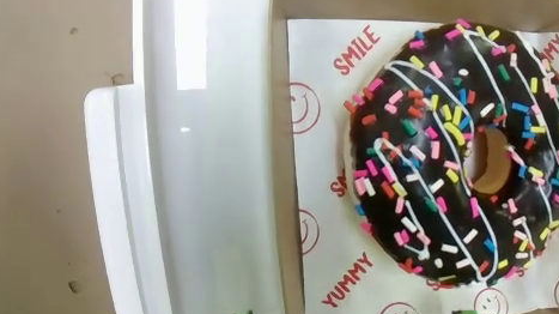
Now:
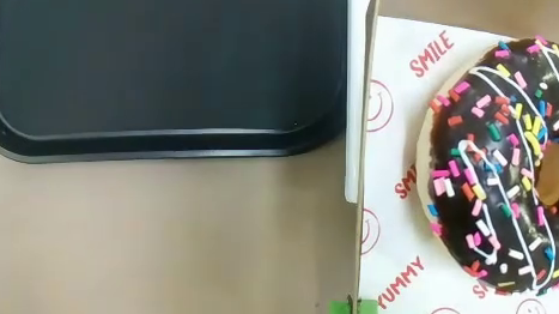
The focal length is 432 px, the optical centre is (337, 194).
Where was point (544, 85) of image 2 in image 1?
moved
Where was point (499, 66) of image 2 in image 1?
moved
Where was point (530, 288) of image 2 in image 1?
moved
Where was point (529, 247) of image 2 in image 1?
moved
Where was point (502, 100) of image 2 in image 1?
moved
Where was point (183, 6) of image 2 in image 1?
out of view
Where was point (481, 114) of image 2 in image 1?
moved
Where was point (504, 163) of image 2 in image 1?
moved
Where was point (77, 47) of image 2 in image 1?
out of view
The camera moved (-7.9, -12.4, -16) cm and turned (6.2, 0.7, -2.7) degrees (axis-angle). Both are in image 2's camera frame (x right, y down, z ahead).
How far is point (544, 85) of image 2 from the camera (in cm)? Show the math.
Match in image 1: it moved, so can't triangulate
Estimated depth ≈ 12.7 cm
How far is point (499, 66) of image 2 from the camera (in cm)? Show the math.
Match in image 1: it moved, so can't triangulate
Estimated depth ≈ 12.6 cm
